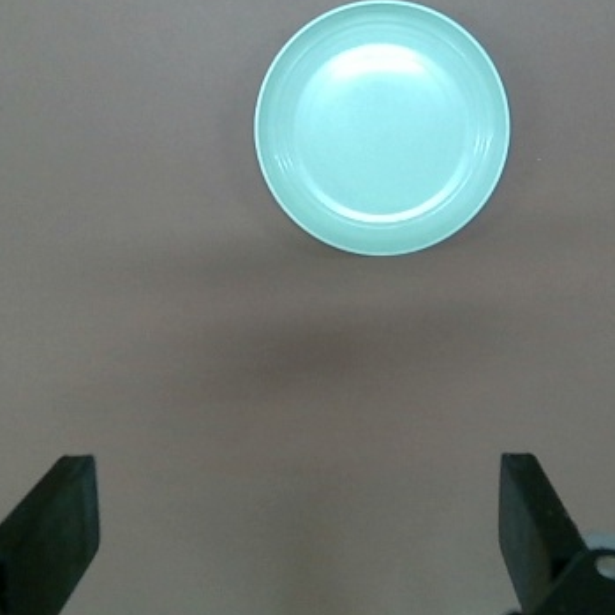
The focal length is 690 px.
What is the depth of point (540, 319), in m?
0.579
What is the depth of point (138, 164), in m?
0.554
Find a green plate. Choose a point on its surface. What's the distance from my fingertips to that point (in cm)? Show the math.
Where the fingertips would meet: at (300, 468), depth ≈ 16.4 cm
Green plate: at (383, 118), depth ≈ 54.4 cm
Ahead = object depth - fingertip depth = 54.4 - 16.4 = 38.0 cm
Right of the fingertips ≈ 4.2 cm
Down from the fingertips ≈ -13.5 cm
Total distance = √(ahead² + right² + down²) = √(38.0² + 4.2² + (-13.5)²) = 40.5 cm
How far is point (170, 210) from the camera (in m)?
0.561
